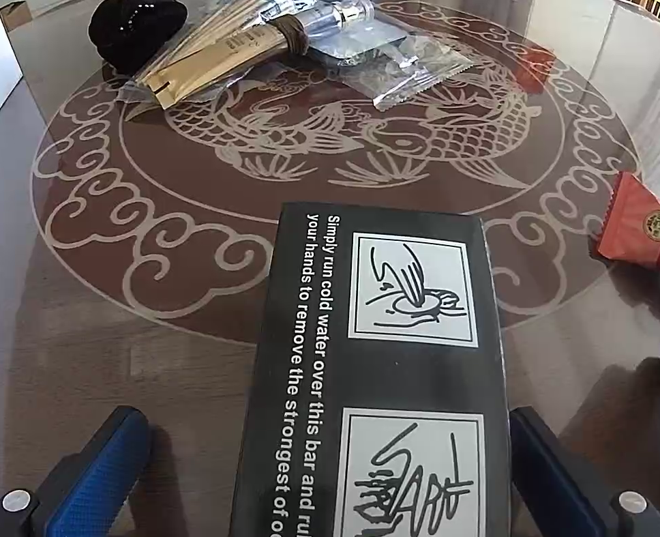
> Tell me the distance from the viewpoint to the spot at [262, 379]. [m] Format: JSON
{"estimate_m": 0.085}
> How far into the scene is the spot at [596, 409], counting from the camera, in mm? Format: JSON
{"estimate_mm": 113}
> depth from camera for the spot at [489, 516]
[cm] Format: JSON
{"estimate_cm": 6.8}
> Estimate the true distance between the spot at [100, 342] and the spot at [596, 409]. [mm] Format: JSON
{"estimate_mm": 168}
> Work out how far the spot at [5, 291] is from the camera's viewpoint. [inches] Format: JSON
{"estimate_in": 5.4}
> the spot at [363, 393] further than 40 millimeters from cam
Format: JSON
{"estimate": true}
